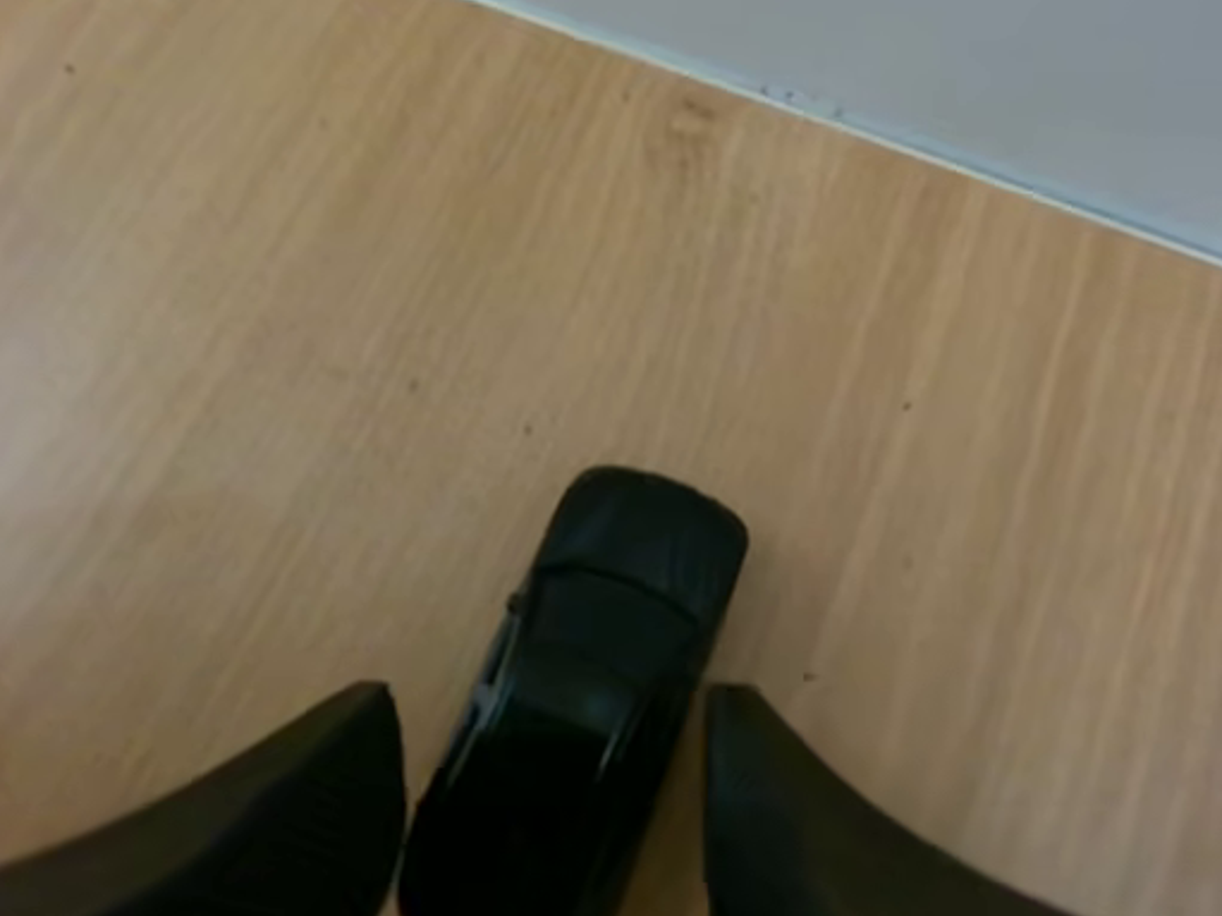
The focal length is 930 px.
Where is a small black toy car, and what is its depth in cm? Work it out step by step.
Pixel: (591, 680)
Endpoints: (475, 689), (667, 763)
Size in pixels = √((667 − 475)² + (763 − 689)²) = 206 px
Actual size ≈ 2.6 cm
Distance from the camera = focal length × actual size ÷ size in pixels = 930 × 2.6 ÷ 206 = 11.7 cm
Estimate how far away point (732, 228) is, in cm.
15.7
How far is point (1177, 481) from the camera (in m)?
0.142
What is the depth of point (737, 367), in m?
0.150
